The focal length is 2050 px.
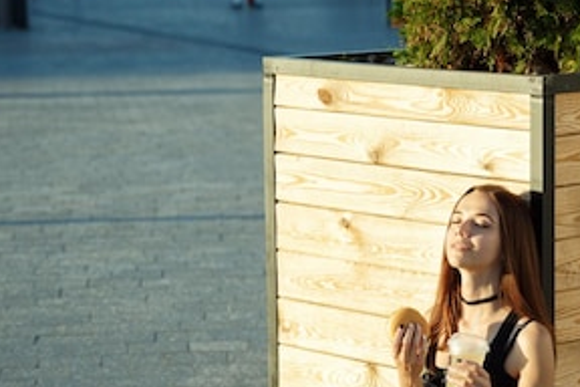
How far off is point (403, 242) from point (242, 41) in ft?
59.0

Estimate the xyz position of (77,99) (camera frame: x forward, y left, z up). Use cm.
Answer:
(1721, 177, 78)

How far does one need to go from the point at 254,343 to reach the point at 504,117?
108 inches

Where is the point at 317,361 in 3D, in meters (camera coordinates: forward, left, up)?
(5.97, -0.08, -0.49)

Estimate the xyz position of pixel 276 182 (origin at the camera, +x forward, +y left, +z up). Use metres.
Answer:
(6.03, 0.04, 0.03)

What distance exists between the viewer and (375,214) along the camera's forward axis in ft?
18.8

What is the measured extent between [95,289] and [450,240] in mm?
4067

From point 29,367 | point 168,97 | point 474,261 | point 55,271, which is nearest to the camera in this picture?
point 474,261

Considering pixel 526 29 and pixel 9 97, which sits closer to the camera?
pixel 526 29

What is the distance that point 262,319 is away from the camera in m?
8.32

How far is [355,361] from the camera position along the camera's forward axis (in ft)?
19.2

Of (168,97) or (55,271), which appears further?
(168,97)

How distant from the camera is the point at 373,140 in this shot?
5722mm

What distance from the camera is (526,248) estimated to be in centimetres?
516

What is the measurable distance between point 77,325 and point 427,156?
302 cm

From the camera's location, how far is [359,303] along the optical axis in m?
5.81

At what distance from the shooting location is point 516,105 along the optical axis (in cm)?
530

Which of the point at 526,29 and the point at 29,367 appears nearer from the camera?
the point at 526,29

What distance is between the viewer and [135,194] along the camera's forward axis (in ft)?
38.8

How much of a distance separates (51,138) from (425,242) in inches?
366

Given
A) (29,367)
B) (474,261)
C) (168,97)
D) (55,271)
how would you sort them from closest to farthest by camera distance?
(474,261)
(29,367)
(55,271)
(168,97)

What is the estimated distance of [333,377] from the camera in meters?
5.92

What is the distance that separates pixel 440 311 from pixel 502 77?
63 cm
